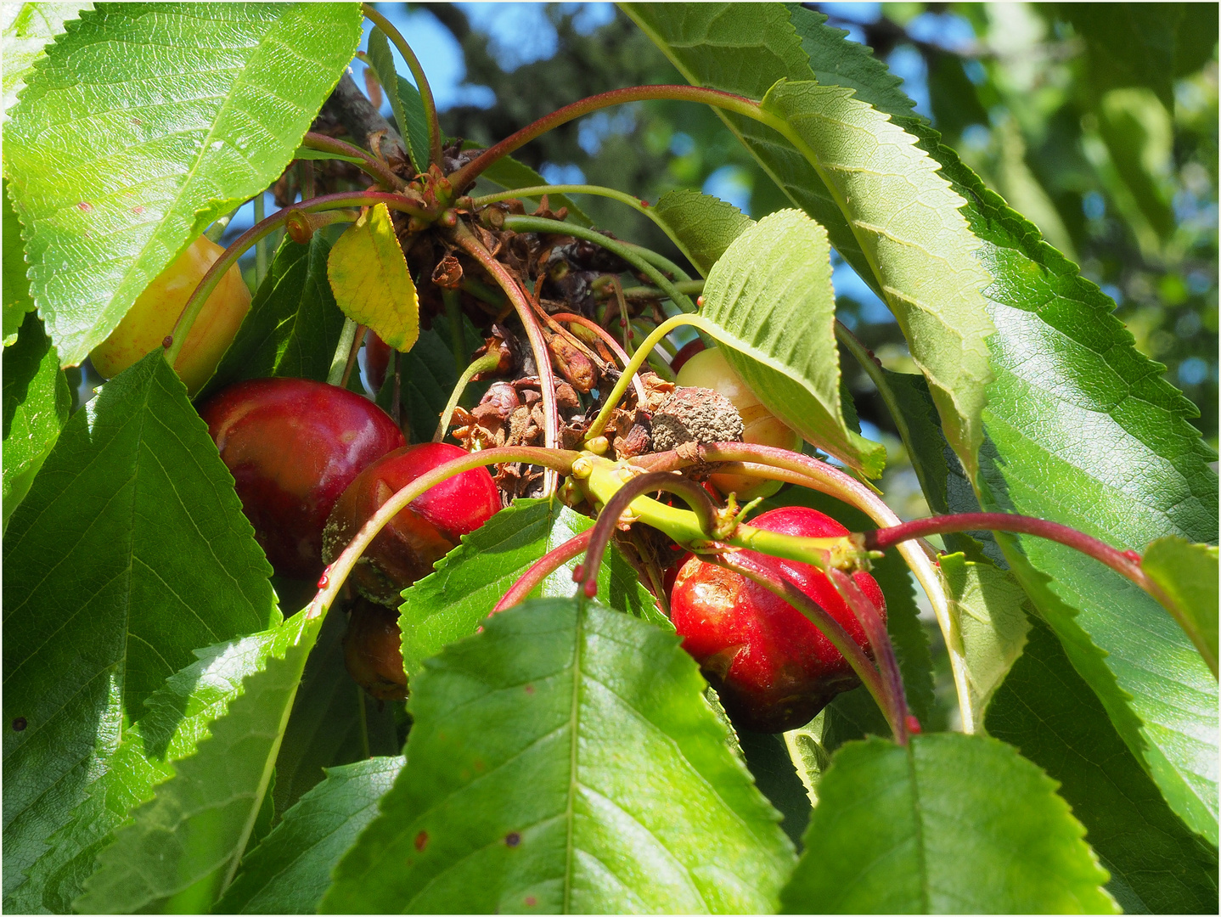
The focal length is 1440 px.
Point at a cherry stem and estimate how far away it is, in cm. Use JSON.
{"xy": [852, 496], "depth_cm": 13.4}
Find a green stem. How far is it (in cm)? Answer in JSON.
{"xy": [410, 495], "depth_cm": 13.4}
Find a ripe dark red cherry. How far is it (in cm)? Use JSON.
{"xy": [768, 632], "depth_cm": 13.9}
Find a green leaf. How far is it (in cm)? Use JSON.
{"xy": [499, 569], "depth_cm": 13.6}
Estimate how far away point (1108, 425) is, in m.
0.151
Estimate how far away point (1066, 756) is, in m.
0.139
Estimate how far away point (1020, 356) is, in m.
0.154
